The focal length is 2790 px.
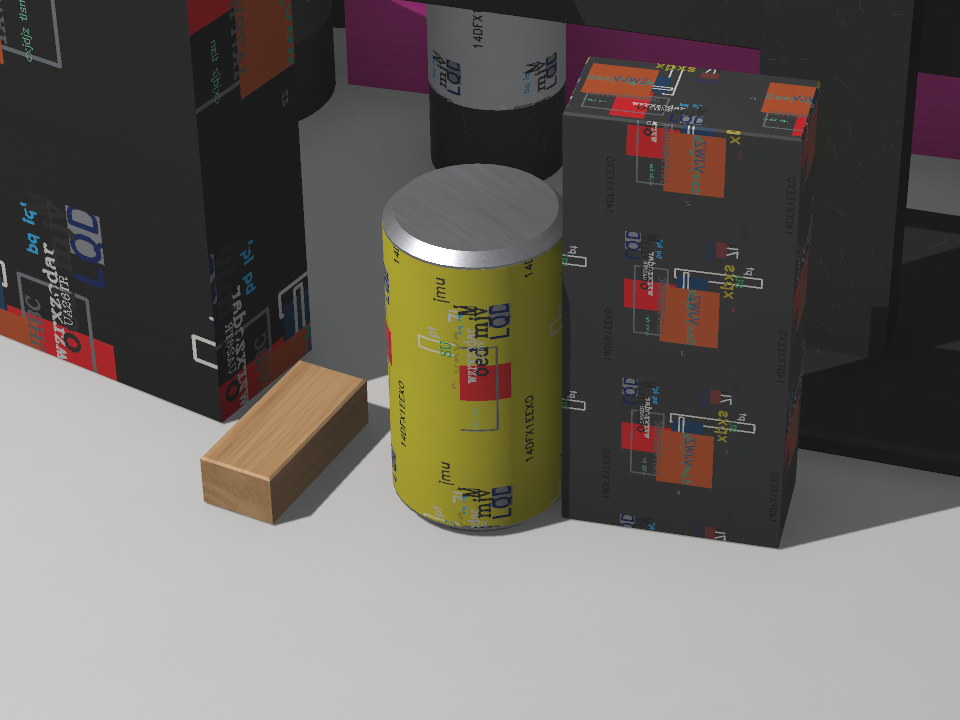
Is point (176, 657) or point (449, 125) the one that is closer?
point (176, 657)

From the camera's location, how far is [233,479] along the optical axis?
102.4 centimetres

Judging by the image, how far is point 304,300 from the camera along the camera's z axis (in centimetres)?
110.2

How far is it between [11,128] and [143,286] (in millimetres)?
78

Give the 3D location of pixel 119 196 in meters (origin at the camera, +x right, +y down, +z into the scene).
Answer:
(-0.135, -0.061, 1.046)

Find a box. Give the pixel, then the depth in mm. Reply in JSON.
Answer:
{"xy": [685, 296], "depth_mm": 959}

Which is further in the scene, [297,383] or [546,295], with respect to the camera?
[297,383]

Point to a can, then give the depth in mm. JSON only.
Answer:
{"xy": [475, 345], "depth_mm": 970}

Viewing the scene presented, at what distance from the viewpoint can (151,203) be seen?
3.405 feet

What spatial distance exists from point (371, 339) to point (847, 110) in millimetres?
218

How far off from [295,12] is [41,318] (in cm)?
21.0

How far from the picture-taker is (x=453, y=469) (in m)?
1.003

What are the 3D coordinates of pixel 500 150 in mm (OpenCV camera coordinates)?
(9, -90, 1206)

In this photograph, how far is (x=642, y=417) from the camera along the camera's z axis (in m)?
0.992

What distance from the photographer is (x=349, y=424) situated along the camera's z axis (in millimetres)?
1062

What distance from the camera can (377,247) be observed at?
1181 millimetres

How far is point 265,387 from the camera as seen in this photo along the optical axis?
109.7cm

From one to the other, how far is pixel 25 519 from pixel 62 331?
102 millimetres
